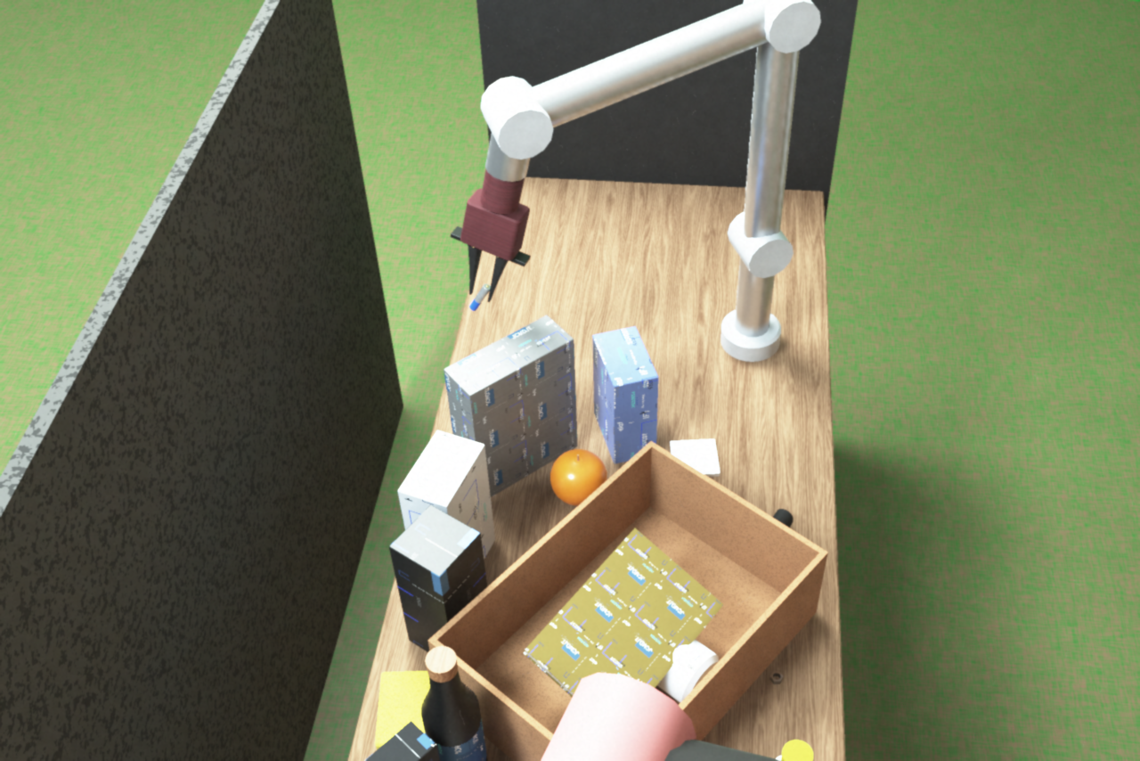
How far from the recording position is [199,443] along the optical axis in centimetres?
155.6

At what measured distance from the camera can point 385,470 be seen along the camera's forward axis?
2510 mm

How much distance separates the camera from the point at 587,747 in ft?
2.947

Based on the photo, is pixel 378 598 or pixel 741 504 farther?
pixel 378 598

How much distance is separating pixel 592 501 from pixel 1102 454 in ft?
4.654

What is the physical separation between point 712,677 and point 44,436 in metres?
0.706

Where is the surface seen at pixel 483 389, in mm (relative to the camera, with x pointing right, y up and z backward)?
(-104, -11, -1524)

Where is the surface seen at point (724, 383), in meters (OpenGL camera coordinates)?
(0.219, -0.004, -1.799)

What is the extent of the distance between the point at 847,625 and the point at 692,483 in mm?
828

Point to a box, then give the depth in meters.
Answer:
(624, 392), 1.605 meters

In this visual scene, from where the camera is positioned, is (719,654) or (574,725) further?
(719,654)

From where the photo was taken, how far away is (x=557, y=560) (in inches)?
59.37

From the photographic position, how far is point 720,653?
1.487 meters

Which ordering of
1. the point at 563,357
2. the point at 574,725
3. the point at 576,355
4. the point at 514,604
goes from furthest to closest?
the point at 576,355
the point at 563,357
the point at 514,604
the point at 574,725

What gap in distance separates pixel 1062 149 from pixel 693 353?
1804 millimetres

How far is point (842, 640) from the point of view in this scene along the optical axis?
87.11 inches

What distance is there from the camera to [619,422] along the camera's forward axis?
1643 mm

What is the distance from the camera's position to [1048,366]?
8.740ft
